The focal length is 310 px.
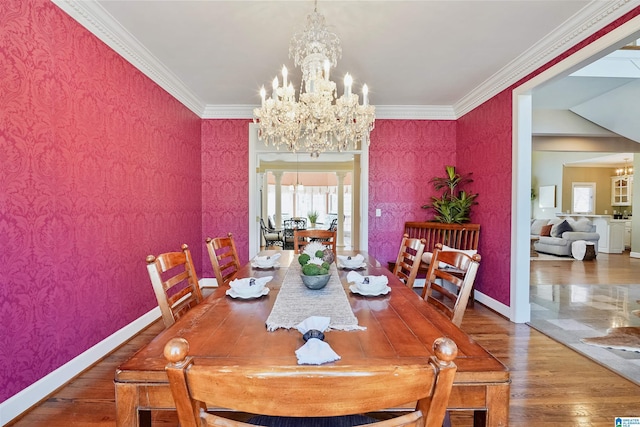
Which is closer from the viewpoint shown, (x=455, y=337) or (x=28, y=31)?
(x=455, y=337)

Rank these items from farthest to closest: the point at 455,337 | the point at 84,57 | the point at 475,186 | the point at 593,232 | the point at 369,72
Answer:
1. the point at 593,232
2. the point at 475,186
3. the point at 369,72
4. the point at 84,57
5. the point at 455,337

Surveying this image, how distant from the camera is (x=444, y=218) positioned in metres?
4.31

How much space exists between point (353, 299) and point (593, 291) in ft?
15.3

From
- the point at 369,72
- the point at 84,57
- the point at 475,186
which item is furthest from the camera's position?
the point at 475,186

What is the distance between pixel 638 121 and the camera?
4832 mm

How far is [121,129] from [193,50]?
0.96m

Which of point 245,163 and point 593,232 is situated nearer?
point 245,163

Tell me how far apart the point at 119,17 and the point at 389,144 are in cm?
338

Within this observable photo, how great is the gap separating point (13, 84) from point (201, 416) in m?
2.17

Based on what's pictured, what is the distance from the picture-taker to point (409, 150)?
459 centimetres

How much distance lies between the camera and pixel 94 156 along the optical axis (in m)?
2.37

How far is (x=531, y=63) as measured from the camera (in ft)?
9.77

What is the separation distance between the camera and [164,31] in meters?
2.58

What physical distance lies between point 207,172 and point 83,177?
2.31 m

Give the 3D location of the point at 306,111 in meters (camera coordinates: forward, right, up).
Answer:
(2.47, -0.11, 0.80)

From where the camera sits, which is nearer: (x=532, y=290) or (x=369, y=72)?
(x=369, y=72)

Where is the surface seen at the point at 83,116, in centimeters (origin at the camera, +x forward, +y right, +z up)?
(225, -169, 69)

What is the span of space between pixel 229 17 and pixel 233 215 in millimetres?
2705

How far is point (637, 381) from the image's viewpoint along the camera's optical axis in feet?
6.77

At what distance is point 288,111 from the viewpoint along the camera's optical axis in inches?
97.0

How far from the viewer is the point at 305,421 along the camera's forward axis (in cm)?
102

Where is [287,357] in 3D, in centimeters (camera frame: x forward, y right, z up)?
(91, -9, -41)
